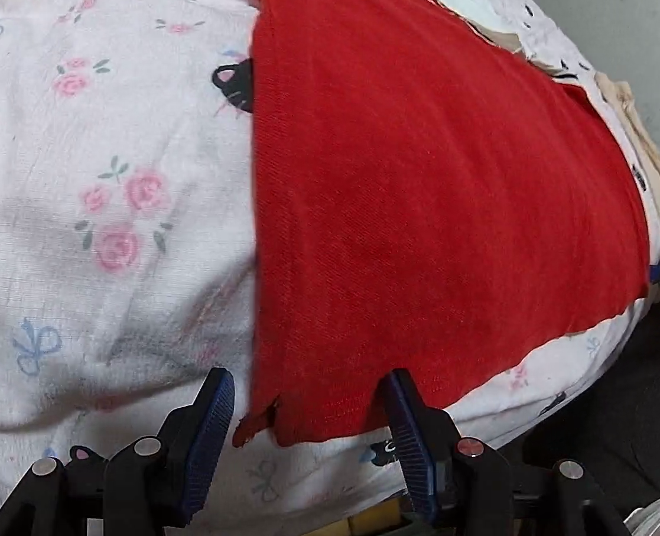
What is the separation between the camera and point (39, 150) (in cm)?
7.0

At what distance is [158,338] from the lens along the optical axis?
0.281 ft

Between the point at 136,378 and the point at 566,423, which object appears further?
the point at 566,423

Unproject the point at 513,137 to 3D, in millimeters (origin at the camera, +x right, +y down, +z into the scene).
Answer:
(87, -62, 150)

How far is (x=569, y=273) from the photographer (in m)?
0.162

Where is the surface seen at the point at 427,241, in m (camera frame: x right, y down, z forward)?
(0.030, -0.008, 0.110)

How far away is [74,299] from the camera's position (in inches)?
2.88

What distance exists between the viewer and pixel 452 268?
115mm

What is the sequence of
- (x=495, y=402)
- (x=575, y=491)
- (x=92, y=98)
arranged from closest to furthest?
1. (x=575, y=491)
2. (x=92, y=98)
3. (x=495, y=402)

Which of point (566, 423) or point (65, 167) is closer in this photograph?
point (65, 167)

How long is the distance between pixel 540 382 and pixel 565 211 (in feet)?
0.305

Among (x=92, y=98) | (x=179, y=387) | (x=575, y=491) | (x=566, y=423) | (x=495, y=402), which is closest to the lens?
(x=575, y=491)

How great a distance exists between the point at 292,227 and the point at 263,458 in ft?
0.268

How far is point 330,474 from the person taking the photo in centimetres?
13.2

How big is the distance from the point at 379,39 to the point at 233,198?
103 mm

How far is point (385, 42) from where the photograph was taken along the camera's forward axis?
13.6cm

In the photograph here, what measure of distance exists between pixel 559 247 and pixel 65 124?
20.3cm

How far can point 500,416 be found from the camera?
0.179m

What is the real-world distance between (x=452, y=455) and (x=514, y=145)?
13.7 centimetres

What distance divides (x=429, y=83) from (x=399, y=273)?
8.6 cm

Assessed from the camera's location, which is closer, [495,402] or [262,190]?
[262,190]

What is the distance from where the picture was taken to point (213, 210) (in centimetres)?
8.8

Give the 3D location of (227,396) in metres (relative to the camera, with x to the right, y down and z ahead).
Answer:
(-0.030, 0.038, 0.100)
